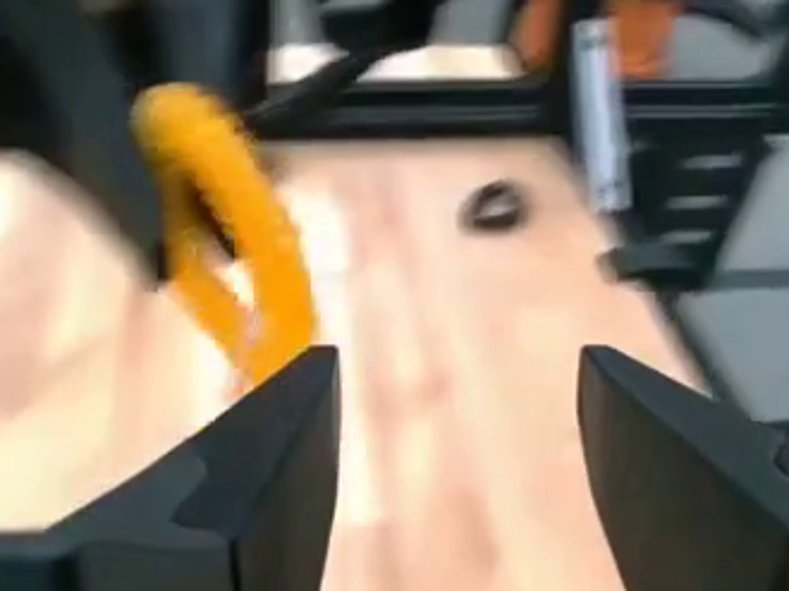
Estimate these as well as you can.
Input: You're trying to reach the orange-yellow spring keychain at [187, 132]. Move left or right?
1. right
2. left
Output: 2.
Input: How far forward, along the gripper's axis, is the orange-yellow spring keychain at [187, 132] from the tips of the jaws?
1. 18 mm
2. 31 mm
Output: 2.
